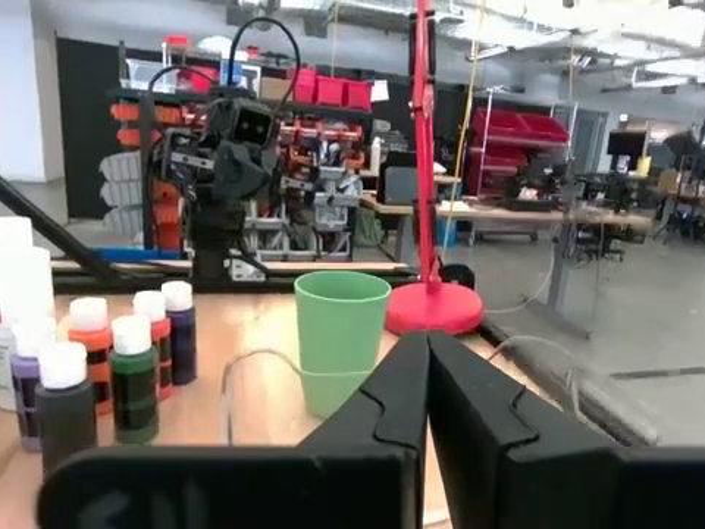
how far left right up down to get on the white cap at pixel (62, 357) 21.9 centimetres to the left and 10.9 centimetres down
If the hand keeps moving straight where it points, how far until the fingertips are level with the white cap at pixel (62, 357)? 17.5 centimetres
